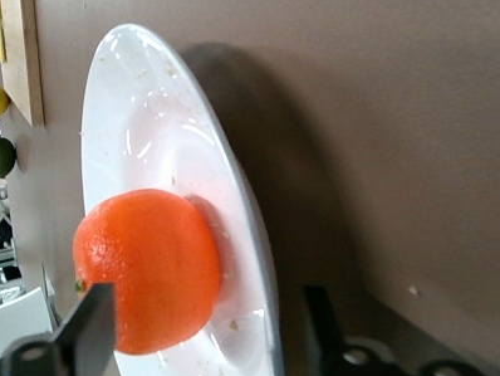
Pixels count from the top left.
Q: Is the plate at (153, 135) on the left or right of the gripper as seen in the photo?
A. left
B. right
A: A. left
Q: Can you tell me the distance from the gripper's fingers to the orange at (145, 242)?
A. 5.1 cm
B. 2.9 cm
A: A. 5.1 cm
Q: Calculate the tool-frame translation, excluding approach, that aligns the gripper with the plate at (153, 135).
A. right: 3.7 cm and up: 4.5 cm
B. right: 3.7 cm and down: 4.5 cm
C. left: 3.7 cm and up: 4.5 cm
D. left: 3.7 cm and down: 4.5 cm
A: C. left: 3.7 cm and up: 4.5 cm
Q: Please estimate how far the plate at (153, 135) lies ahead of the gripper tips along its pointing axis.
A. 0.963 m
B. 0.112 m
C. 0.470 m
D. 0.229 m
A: B. 0.112 m
